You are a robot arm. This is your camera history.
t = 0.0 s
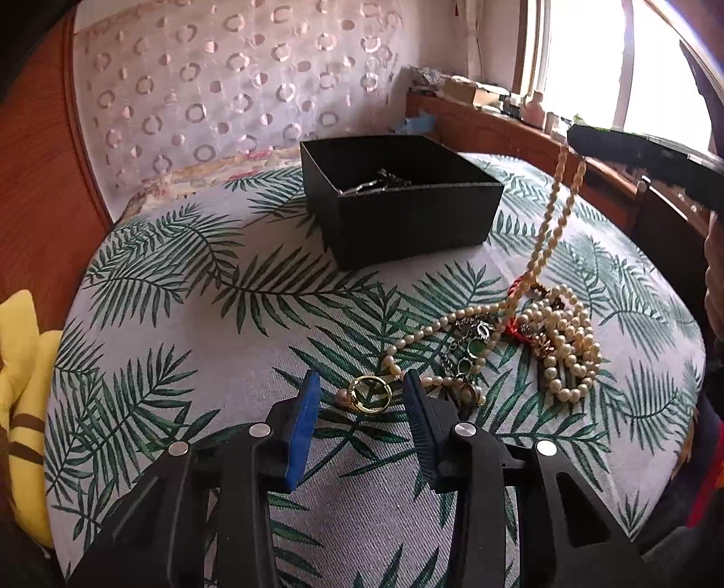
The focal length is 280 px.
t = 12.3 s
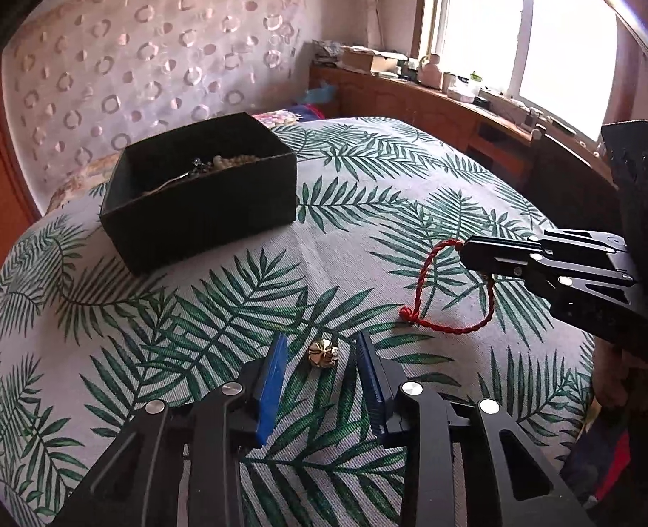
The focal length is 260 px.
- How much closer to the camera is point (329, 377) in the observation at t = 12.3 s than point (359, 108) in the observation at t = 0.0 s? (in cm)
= 159.5
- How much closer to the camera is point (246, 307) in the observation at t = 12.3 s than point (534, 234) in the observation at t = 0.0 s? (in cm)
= 9.1
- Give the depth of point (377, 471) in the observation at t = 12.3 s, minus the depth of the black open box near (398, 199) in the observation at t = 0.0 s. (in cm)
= -6.8
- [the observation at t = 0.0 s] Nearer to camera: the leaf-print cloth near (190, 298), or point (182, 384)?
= point (182, 384)
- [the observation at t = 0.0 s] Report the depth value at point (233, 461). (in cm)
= 6.1
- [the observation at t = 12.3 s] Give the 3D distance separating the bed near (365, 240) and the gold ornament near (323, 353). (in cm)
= 9.4
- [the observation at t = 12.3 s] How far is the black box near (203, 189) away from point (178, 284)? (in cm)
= 6.3
